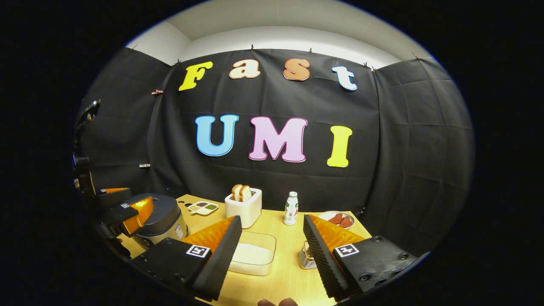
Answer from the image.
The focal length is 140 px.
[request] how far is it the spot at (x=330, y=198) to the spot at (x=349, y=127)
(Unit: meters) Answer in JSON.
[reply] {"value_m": 0.583}
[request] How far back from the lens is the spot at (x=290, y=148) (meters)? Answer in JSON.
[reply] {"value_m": 0.849}
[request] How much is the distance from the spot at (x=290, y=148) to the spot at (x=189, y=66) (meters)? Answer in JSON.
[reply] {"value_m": 1.183}
